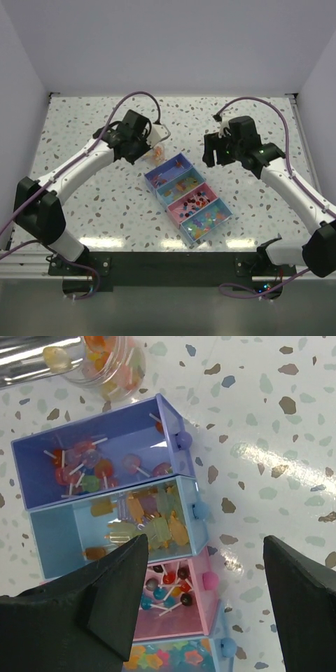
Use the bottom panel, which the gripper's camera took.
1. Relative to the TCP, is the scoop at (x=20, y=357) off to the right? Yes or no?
no
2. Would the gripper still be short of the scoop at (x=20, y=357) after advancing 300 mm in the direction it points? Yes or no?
no
